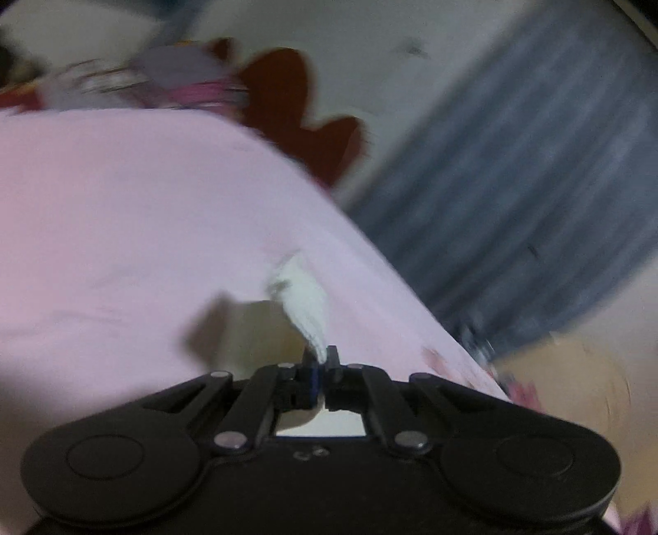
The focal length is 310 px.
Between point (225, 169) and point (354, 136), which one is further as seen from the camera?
point (354, 136)

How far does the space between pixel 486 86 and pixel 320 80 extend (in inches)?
33.28

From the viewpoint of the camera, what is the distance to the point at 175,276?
0.20 meters

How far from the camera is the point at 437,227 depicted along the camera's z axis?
54.34 inches

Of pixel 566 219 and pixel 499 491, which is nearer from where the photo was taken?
pixel 499 491

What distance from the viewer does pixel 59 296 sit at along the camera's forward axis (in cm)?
13.3

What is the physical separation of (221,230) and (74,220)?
0.437 ft

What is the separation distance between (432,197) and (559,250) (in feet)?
2.38

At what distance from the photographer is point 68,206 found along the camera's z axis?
0.17 metres

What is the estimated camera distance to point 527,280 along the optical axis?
130.9cm

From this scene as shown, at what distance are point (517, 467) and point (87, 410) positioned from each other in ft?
0.57

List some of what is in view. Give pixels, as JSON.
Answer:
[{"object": "white cloth", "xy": [302, 300]}]

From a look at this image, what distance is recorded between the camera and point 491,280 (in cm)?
136.2

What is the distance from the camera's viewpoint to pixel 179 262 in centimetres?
21.4

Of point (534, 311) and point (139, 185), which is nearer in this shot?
point (139, 185)

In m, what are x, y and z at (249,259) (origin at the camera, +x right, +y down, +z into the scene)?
(-0.064, -0.019, 0.265)

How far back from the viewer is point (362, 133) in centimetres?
137.6

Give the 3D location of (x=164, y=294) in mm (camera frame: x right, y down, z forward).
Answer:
(-107, 9, 189)
